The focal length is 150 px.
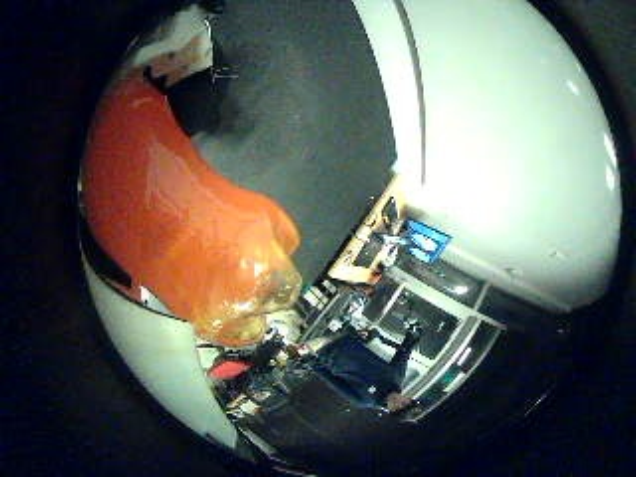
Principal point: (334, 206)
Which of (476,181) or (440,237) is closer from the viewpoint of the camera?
(476,181)

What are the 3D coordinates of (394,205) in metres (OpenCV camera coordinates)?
(0.313, 0.015, 0.976)

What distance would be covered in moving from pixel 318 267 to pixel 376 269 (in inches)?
29.47

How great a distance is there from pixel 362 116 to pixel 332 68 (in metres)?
0.195

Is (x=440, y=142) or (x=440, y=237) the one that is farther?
(x=440, y=237)

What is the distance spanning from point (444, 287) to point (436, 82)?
2084mm

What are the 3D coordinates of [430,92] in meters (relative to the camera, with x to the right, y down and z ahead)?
(0.325, -0.436, 0.453)

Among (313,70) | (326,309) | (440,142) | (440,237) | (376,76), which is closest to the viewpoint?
(313,70)

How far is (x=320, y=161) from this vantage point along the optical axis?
418 mm

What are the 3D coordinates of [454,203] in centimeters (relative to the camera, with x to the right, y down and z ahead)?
(66.7, 0.2, 81.9)

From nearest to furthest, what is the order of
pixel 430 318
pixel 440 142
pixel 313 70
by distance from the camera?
1. pixel 313 70
2. pixel 440 142
3. pixel 430 318

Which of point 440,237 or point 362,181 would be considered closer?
point 362,181

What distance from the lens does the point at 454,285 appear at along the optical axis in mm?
1471

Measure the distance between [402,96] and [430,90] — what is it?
12.4 centimetres

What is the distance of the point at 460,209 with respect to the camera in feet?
2.685

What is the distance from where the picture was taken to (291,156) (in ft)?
1.127

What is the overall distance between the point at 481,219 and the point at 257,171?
1.147 metres

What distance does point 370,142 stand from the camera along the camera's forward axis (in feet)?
1.848

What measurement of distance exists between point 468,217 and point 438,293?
1.267 meters

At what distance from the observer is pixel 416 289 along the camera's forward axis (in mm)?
1600

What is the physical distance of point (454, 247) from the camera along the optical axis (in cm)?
118.1

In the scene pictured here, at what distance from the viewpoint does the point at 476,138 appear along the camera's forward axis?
18.42 inches

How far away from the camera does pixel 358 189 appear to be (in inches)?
23.80
